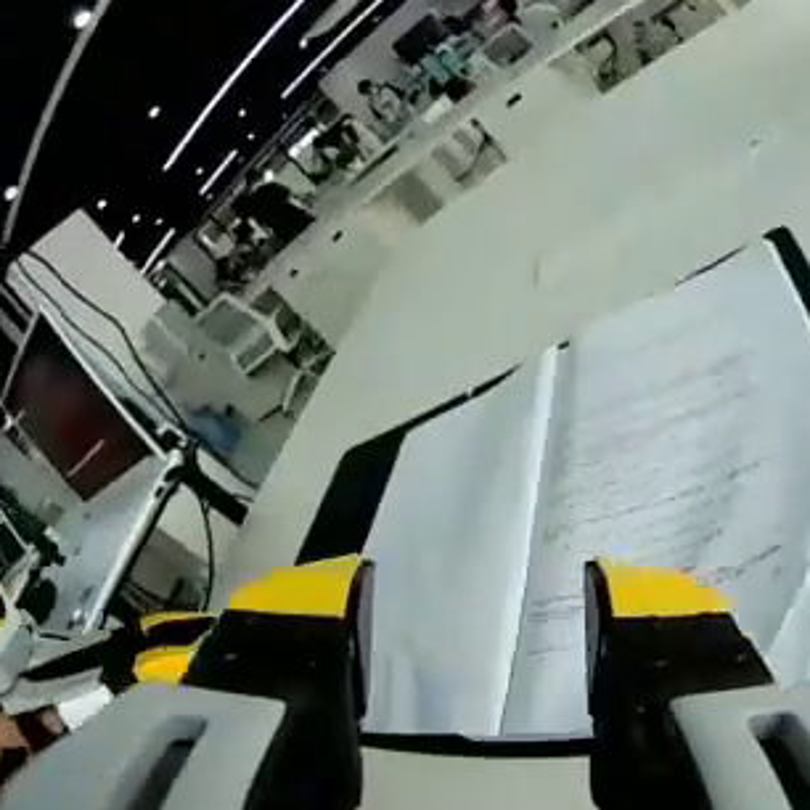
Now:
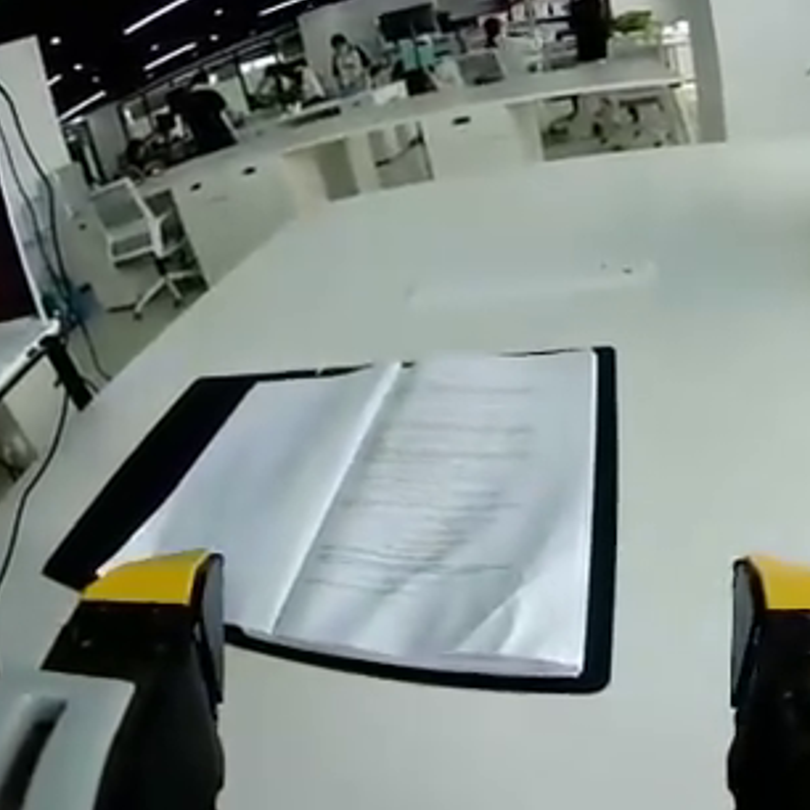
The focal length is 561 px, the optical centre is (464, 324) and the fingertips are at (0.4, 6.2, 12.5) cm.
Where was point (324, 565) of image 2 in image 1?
[544, 626]
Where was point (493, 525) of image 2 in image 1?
[742, 498]
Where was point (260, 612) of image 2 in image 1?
[479, 710]
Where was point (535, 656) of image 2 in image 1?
out of view
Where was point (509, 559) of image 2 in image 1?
[778, 537]
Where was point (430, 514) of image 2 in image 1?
[658, 514]
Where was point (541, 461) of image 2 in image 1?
[768, 392]
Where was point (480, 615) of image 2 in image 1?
[769, 629]
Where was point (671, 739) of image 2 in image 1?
out of view
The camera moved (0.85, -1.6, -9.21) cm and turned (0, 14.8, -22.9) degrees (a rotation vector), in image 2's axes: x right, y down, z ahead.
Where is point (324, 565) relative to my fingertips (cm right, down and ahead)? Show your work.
In image 1: (544, 626)
Lens distortion: too large to triangulate
Depth ≈ 33.5 cm
Right of the camera ≈ -9.2 cm
Down from the camera ≈ 15.8 cm
Offset = (right, down, depth) − fingertips = (-9.2, 15.8, 33.5) − (0.4, 6.2, 12.5) = (-9.6, 9.6, 21.0) cm
Between the fingers? no
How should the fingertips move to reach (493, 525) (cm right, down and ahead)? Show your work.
In image 1: (742, 498)
Lens distortion: too large to triangulate
Depth ≈ 33.7 cm
Right of the camera ≈ 1.8 cm
Down from the camera ≈ 12.7 cm
Offset = (right, down, depth) − fingertips = (1.8, 12.7, 33.7) − (0.4, 6.2, 12.5) = (1.4, 6.5, 21.2) cm
Between the fingers? no
